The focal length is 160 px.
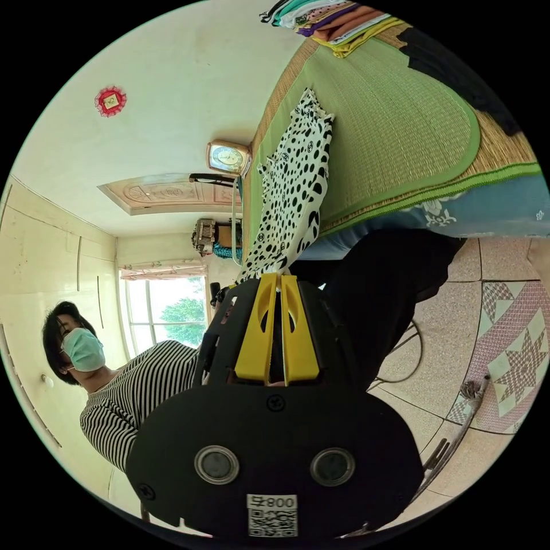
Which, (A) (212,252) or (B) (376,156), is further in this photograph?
(A) (212,252)

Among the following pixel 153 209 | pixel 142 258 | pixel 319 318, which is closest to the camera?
pixel 319 318

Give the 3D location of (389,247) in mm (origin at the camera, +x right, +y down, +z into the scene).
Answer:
(160, -45, 194)

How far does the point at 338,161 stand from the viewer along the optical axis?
0.245 meters

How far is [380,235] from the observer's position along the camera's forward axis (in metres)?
0.209

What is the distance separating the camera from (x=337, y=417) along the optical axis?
39mm

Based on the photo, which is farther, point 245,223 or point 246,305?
point 245,223

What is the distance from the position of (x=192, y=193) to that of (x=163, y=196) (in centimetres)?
40.0

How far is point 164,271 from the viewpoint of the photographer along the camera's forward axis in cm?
273.8

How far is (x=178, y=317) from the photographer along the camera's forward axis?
304.7cm

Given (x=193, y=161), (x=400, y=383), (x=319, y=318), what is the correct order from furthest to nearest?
(x=193, y=161) > (x=400, y=383) > (x=319, y=318)

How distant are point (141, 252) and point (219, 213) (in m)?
1.971

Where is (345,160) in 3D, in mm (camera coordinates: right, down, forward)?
(122, -213, 227)

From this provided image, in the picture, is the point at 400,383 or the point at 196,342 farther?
the point at 196,342

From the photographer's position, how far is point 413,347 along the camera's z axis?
500mm

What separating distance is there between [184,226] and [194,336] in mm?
2316

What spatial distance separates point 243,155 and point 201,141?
35.0 centimetres

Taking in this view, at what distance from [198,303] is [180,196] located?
2190 mm

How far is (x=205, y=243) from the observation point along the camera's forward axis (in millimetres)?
2360

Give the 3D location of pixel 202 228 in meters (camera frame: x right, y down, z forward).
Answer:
(-1.194, -0.808, 2.331)

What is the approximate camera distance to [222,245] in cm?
255.9

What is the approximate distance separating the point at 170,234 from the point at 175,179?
1.839m

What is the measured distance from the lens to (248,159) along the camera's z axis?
1.013 m
